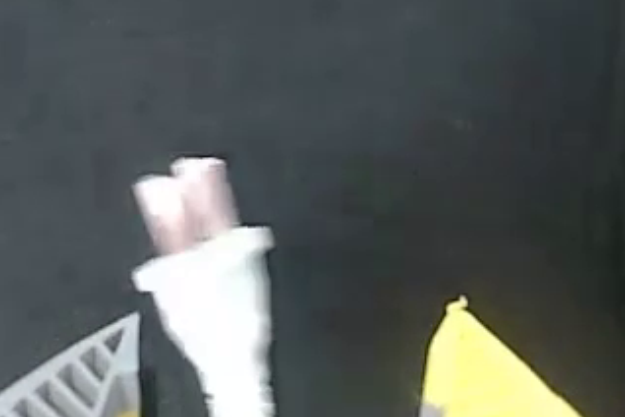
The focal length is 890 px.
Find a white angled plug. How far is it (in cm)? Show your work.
Position in the image: (219, 311)
Endpoints: (201, 159), (206, 405)
Apparent size = √((206 - 201)² + (405 - 159)²) = 246 px
Actual size ≈ 4.7 cm
Depth = focal length × actual size / apparent size = 890 × 4.7 / 246 = 17.0 cm
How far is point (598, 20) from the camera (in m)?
0.173
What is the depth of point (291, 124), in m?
0.171
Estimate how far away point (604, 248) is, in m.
0.175
